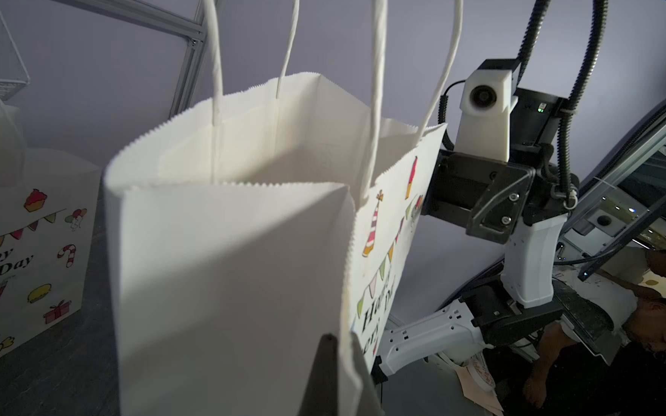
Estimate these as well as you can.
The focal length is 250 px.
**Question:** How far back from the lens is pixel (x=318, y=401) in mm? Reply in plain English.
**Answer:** Its depth is about 64mm.

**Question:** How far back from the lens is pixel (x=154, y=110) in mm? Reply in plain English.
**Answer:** Its depth is about 701mm.

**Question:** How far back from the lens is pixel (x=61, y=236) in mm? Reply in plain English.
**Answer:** Its depth is about 318mm.

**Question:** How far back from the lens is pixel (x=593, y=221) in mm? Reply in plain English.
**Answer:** Its depth is about 593mm.

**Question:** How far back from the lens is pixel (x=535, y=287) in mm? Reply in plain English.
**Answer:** Its depth is about 388mm.

